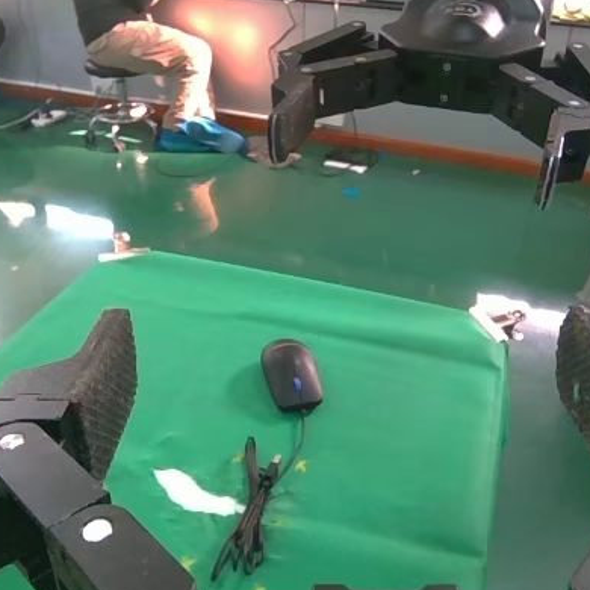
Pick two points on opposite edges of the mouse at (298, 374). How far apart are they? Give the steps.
Real span ≈ 5.8 cm
Edges: (267, 383), (318, 369)
Apparent span = sqrt((318 - 267)^2 + (383 - 369)^2) = 53 px
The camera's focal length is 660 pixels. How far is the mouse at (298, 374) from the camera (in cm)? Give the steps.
Depth = focal length * real span / apparent span = 660 * 5.8 / 53 = 72.2 cm
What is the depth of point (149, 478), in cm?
62.6
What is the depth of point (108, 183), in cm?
310.2
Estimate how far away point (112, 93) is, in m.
3.842
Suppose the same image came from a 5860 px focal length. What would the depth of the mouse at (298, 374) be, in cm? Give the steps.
Depth = focal length * real span / apparent span = 5860 * 5.8 / 53 = 641.3 cm
